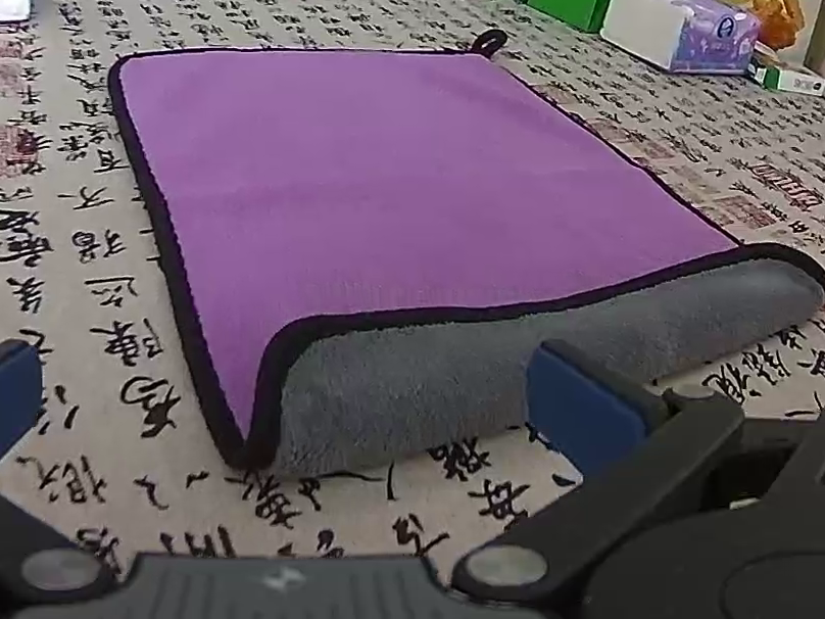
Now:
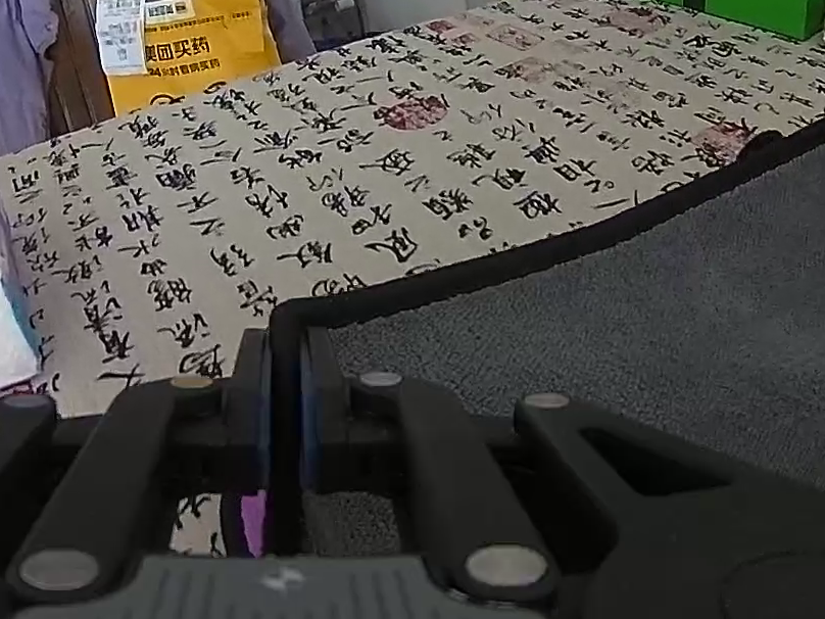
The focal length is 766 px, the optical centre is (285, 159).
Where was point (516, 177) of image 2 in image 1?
[334, 21]
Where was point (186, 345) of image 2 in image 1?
[113, 28]
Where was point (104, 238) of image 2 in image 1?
out of view
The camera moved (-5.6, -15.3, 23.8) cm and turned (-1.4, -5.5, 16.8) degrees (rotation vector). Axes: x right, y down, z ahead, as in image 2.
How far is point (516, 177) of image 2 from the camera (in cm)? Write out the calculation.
In image 1: (334, 21)
Lens distortion: small
Corrected for the turn = (334, 21) rotated by (1.4, 5.5, -16.8) degrees = (362, -19)
Parallax in y = -19 - 177 = -196 px
Pixels from centre = -19 - 159 = -178 px
Depth = (focal length · move down - pixels from centre · move ahead) / parallax = (766 · (-15.3) - (-178) · 23.8) / (-196) = (-11719.8 - (-4236.4)) / (-196) = -7483.4 / (-196) = 38.2 cm
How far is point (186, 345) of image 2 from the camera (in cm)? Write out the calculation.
In image 1: (113, 28)
Lens distortion: small
Corrected for the turn = (113, 28) rotated by (1.4, 5.5, -16.8) degrees = (155, 56)
Parallax in y = 56 - 345 = -289 px
Pixels from centre = 56 - 159 = -103 px
Depth = (focal length · move down - pixels from centre · move ahead) / parallax = (766 · (-15.3) - (-103) · 23.8) / (-289) = (-11719.8 - (-2451.4)) / (-289) = -9268.4 / (-289) = 32.1 cm
